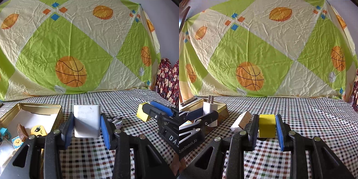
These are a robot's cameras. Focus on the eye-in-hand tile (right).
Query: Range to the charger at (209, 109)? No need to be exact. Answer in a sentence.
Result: The camera is 0.13m from the charger at (209, 109).
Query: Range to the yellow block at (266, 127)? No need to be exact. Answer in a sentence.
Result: The camera is 0.10m from the yellow block at (266, 127).
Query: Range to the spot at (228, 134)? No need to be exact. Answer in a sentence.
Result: The camera is 0.21m from the spot at (228, 134).
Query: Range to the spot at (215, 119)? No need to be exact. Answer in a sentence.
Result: The camera is 0.13m from the spot at (215, 119).
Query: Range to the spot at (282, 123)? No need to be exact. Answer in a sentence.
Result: The camera is 0.10m from the spot at (282, 123).
